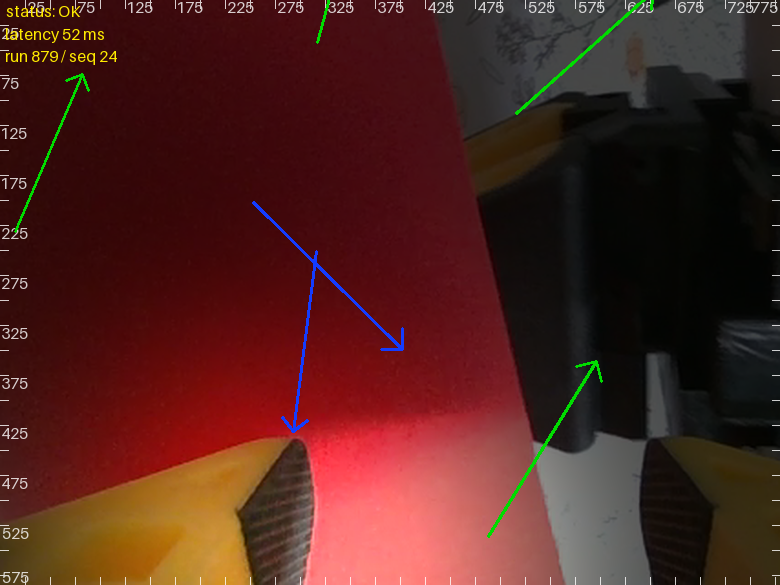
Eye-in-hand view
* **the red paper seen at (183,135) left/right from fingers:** 1.4 in to the left
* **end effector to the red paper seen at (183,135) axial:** 0.6 in
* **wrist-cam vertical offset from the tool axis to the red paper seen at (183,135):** 1.6 in up
